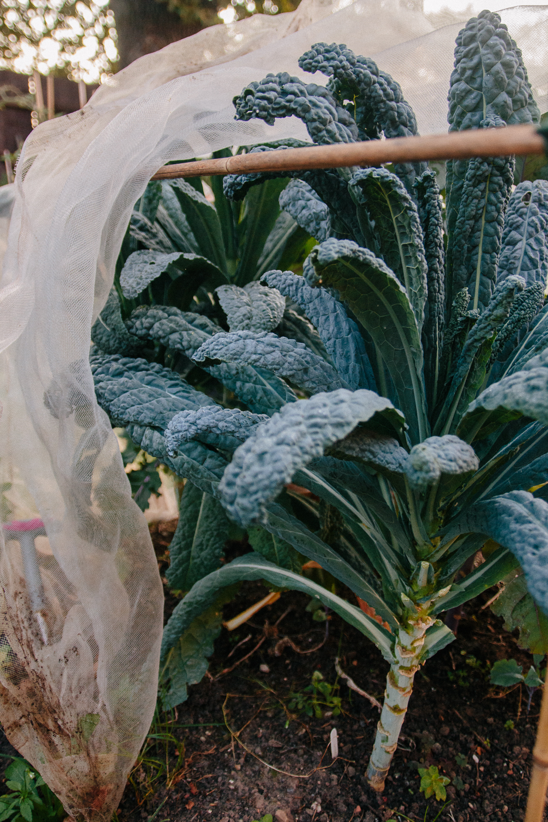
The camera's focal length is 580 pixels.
Along the camera's viewing axis, the dark green crinkled leaf located at 433,279 is 60.4 centimetres out.
Along the camera's viewing axis, point 277,705 is 81.9 centimetres out.
Along the camera's viewing axis, point 160,325 is 79.5 centimetres out.
Along the camera's viewing axis, point 407,329 is 55.2 centimetres out.
